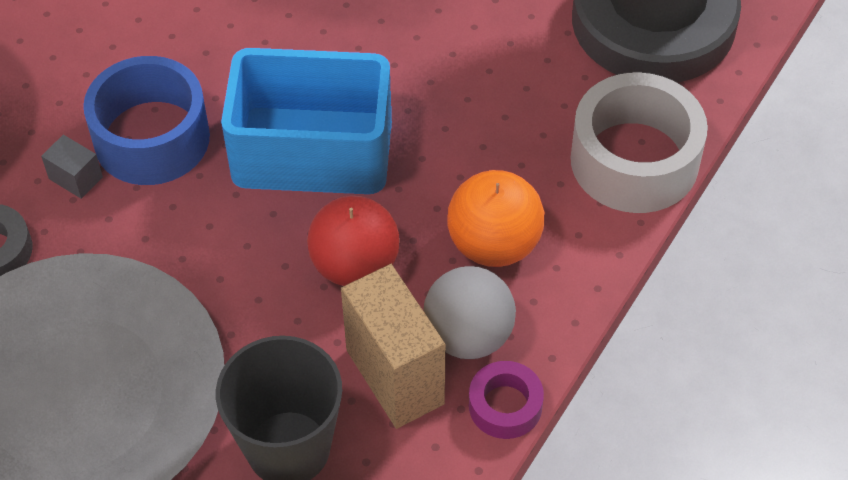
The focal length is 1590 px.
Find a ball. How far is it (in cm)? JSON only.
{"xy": [471, 311], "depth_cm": 111.1}
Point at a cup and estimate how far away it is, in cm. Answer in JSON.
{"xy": [281, 405], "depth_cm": 112.6}
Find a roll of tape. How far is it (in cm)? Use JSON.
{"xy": [138, 90], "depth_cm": 128.3}
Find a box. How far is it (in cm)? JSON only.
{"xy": [394, 345], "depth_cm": 106.7}
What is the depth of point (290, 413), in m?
1.132
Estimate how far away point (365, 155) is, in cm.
120.3
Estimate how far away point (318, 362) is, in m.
1.076
